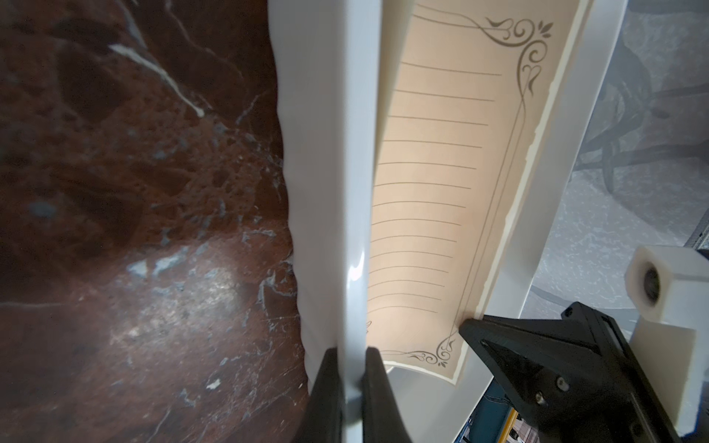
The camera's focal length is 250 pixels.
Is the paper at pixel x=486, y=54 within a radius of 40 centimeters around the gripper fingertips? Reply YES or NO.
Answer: YES
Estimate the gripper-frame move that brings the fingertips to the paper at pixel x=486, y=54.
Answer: 7.4 centimeters to the right; 10.3 centimeters up; 10.0 centimeters forward
